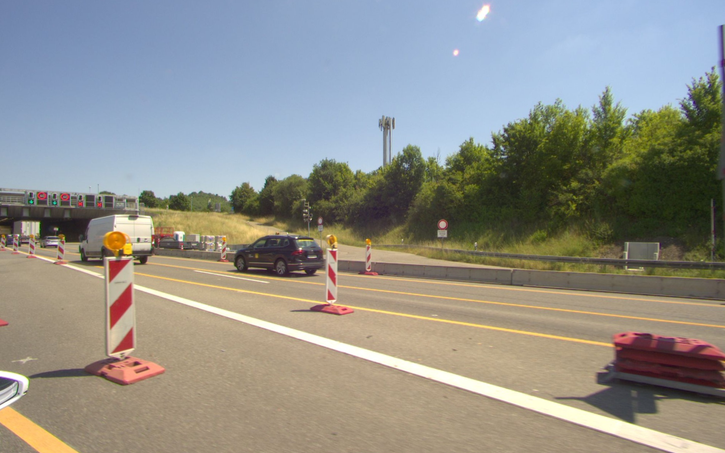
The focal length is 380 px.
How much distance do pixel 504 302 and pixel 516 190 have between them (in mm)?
26268

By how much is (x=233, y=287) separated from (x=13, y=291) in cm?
581

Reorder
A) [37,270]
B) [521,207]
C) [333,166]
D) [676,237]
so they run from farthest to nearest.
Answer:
[333,166] → [521,207] → [676,237] → [37,270]

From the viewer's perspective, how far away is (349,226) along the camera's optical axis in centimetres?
5645

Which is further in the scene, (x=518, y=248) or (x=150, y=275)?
(x=518, y=248)

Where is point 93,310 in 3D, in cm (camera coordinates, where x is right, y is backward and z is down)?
(-555, -771, 167)

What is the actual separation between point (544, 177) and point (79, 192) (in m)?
76.8

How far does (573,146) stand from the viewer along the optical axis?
95.1 ft

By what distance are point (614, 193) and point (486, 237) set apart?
955 cm

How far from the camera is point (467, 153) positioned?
136 ft

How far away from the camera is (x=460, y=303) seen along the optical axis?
9197mm

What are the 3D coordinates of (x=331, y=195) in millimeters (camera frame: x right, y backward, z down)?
(-5343, -64488, -5155)

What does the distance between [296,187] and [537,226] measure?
184ft

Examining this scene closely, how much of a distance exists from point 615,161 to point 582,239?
7.03 metres

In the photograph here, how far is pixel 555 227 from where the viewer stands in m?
26.6

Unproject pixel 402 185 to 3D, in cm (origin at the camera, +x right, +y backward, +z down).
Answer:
(524, -4907, -507)

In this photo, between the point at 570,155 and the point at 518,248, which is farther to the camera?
the point at 570,155

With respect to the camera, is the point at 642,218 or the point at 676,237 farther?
the point at 642,218

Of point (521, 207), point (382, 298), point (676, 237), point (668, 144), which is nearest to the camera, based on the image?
point (382, 298)

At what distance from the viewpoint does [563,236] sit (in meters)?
25.6

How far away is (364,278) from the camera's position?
1487 centimetres

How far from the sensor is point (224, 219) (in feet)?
235

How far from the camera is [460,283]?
44.7ft
